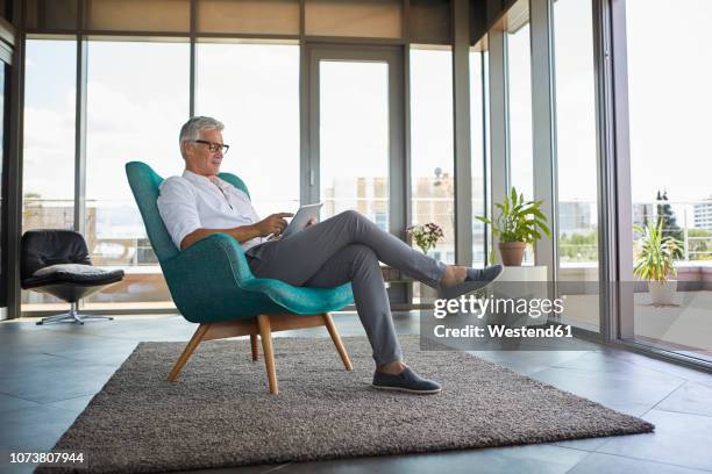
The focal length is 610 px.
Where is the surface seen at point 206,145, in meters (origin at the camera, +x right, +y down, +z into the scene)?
(-0.62, -0.38, 2.51)

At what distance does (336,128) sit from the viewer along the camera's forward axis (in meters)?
5.49

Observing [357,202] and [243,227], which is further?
[357,202]

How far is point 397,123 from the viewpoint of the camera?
18.2 ft

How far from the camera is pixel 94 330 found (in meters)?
4.22

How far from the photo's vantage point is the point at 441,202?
5.55m

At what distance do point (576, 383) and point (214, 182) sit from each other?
1678mm

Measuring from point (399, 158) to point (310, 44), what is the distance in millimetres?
1308

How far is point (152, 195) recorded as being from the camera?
7.68 feet

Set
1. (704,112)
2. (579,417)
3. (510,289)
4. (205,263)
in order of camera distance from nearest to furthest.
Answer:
(579,417) < (205,263) < (704,112) < (510,289)

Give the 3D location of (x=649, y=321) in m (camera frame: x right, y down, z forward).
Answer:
(1.50, 0.43, 3.10)

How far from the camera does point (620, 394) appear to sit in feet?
6.97

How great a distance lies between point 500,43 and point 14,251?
4.45m

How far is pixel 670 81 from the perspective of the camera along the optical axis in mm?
2877

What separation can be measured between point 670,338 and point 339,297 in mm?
1681

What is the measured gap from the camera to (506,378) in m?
2.34

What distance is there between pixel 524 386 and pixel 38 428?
1583mm

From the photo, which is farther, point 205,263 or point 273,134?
point 273,134

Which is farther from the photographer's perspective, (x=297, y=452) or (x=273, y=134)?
(x=273, y=134)

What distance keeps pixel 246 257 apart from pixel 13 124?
3.77 metres

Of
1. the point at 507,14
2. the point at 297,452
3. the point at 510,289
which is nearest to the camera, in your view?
the point at 297,452

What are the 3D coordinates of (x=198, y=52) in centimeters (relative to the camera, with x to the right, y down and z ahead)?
(-142, -166, 545)

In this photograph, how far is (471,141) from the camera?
17.9 ft
